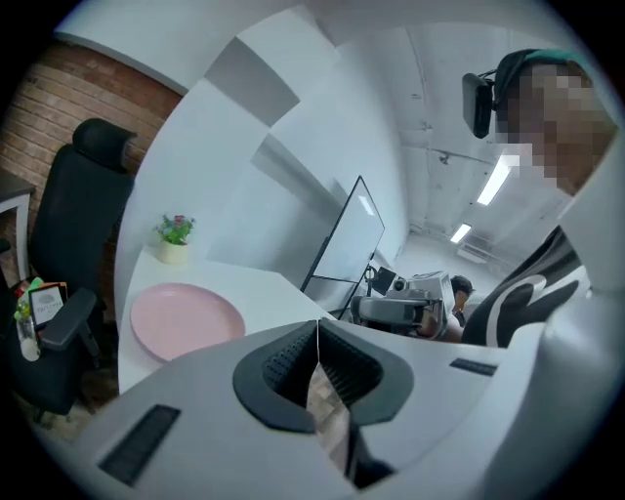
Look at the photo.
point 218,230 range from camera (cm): 80
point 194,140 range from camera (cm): 42
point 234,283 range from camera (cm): 59
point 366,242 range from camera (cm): 176
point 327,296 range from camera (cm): 222
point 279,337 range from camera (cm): 8
